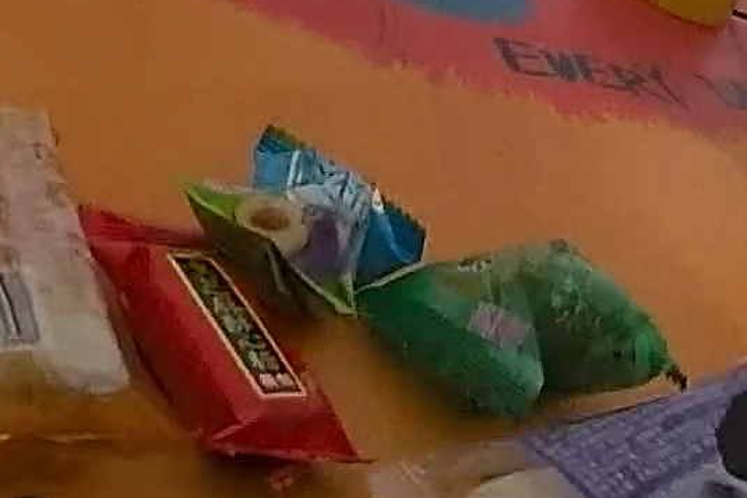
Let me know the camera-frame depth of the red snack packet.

0.187 m

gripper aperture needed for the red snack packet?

0.024 m

